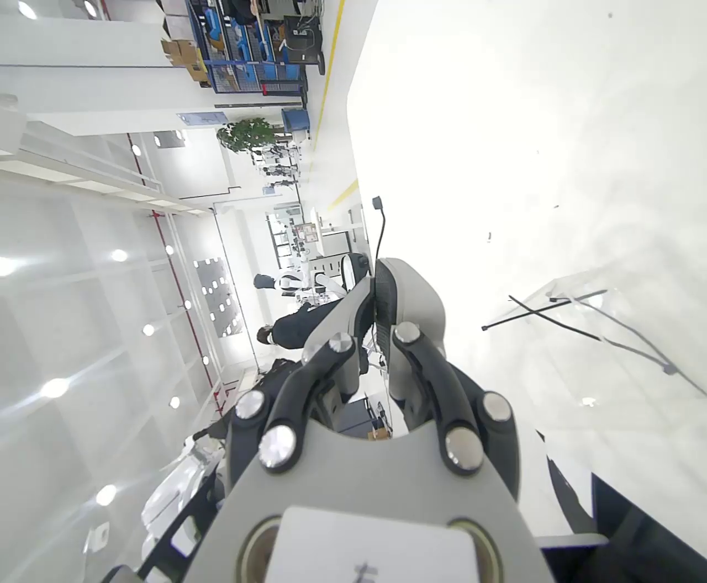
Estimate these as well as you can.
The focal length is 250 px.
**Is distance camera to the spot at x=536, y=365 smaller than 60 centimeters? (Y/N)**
Y

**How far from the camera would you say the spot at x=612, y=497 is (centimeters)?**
49.4

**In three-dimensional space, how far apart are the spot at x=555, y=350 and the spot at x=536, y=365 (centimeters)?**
3.4

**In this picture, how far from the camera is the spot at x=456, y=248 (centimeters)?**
32.9

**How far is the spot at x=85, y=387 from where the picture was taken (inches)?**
140.1

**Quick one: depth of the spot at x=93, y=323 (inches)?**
153.7

